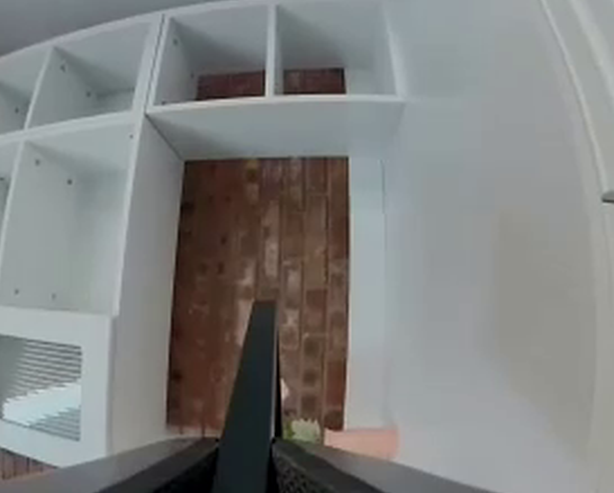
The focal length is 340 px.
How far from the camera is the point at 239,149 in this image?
0.805 meters

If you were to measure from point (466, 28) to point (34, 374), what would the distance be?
0.882 m

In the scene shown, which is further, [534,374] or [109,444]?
[109,444]

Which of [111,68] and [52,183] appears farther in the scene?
[111,68]

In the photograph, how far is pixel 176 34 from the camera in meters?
0.732

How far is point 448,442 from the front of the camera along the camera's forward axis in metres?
0.371

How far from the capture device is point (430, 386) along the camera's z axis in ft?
1.497

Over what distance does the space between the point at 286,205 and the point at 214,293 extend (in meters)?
0.301

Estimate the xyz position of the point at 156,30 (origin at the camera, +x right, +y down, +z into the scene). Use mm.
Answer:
(-331, -515, 685)

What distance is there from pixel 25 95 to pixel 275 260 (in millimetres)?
970

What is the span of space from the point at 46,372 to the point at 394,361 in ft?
2.225

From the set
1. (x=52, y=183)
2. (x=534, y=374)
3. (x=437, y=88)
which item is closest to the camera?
(x=534, y=374)

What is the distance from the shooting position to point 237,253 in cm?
88.4

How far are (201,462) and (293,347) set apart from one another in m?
0.769

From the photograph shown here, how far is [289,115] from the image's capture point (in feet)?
2.212

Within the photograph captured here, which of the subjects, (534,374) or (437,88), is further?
(437,88)

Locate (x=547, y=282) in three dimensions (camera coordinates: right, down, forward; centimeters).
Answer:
(18.8, 2.4, 24.6)

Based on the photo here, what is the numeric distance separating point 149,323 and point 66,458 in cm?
32.2

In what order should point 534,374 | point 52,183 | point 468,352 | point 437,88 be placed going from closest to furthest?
point 534,374 → point 468,352 → point 437,88 → point 52,183

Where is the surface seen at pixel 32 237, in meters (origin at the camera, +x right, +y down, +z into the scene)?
(-0.652, -0.035, 0.661)

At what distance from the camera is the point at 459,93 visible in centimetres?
40.2

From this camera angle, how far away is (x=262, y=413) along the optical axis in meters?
0.107

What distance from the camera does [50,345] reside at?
1.683 feet
